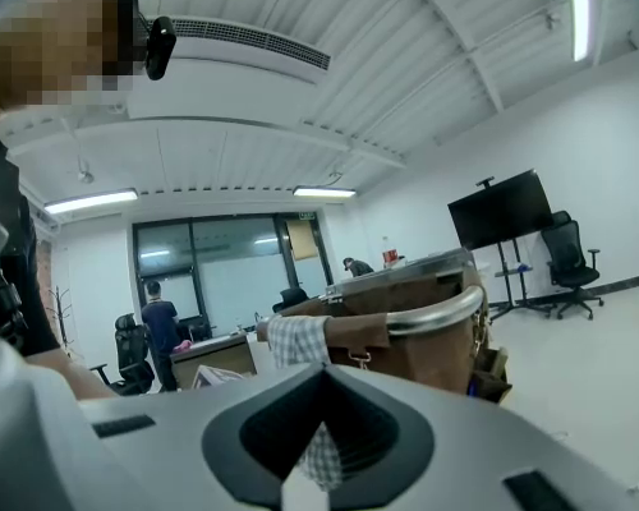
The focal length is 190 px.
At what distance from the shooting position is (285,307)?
6.130ft

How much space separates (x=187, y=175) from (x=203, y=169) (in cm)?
27.0

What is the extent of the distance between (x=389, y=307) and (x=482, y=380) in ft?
0.903

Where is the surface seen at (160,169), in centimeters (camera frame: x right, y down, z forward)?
(-203.9, -112.7, 197.7)

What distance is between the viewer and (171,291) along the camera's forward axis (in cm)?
263.2

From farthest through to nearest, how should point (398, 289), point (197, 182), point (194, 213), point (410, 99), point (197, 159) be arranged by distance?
point (194, 213), point (197, 182), point (197, 159), point (410, 99), point (398, 289)

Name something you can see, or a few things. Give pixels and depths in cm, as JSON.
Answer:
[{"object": "rail", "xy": [437, 313], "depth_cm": 17.3}, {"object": "cloth", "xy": [293, 340], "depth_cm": 27.4}]

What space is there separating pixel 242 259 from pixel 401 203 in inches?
122.57

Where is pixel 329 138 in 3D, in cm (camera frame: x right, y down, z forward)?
(11.4, -148.0, 224.0)

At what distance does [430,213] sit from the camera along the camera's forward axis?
2999 millimetres

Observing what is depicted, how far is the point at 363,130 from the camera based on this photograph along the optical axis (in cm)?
239.8

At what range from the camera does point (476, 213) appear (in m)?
2.073

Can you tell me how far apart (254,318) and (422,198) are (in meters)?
3.610

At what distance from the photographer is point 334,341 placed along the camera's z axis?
0.760ft

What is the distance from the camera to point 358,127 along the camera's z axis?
2.310 m

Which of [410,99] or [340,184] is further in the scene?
[340,184]

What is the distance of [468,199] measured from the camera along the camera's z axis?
2130mm

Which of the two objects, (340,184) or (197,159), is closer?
(197,159)
